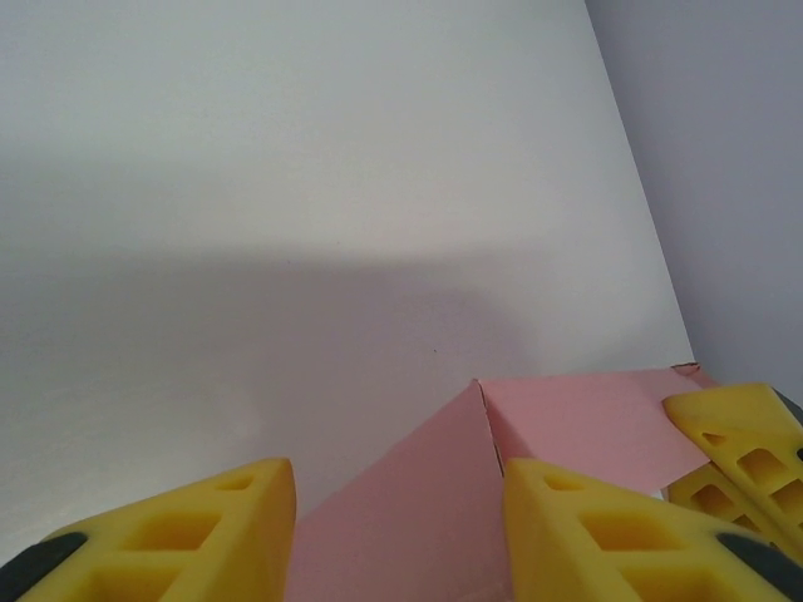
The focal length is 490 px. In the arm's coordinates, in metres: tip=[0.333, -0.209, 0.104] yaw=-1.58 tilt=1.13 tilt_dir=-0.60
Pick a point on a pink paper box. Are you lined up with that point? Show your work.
Pink paper box: pixel (410, 532)
Going straight down, the gripper lands at: (176, 490)
Gap right in the image: about 0.025 m
Gap up in the image: about -0.010 m
Image right, in the arm's axes = (cos(yaw), sin(yaw)) = (cos(-1.58), sin(-1.58)) = (-0.009, -1.000)
Image up, in the arm's axes = (-sin(yaw), cos(yaw)) = (1.000, -0.009)
Move = gap right * image right + gap up * image up = 0.025 * (-0.009, -1.000) + (-0.010) * (1.000, -0.009) = (-0.010, -0.025) m
New position = tip + move = (0.333, -0.209) + (-0.010, -0.025) = (0.323, -0.234) m
Distance to move = sqrt((-0.010)^2 + (-0.025)^2) = 0.027 m
Lined up (within 0.02 m)? 0.027 >= 0.02, so no
